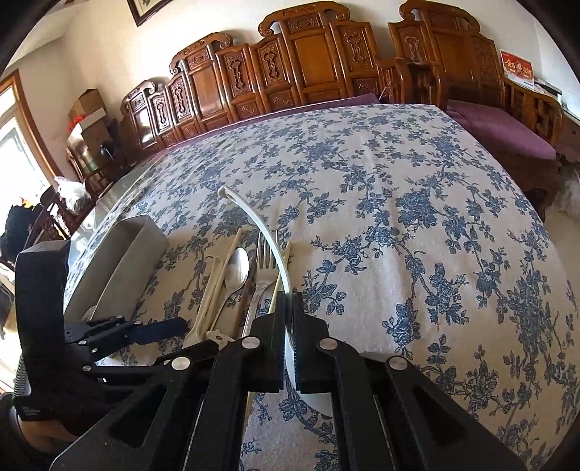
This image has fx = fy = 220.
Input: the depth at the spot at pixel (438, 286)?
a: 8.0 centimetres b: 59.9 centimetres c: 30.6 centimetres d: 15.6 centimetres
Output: d
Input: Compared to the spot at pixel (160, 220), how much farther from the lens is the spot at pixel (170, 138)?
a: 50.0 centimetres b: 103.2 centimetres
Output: b
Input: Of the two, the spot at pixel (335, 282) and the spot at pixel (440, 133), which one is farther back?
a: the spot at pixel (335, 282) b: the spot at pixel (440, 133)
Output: b
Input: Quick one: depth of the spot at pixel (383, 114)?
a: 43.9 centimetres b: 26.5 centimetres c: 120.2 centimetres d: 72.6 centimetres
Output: a
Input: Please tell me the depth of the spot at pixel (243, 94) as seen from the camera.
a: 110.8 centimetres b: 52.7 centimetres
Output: a
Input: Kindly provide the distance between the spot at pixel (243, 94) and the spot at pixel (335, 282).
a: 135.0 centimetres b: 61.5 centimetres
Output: a
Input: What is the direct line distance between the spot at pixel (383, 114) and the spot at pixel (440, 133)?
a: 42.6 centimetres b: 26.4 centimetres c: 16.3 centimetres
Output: c
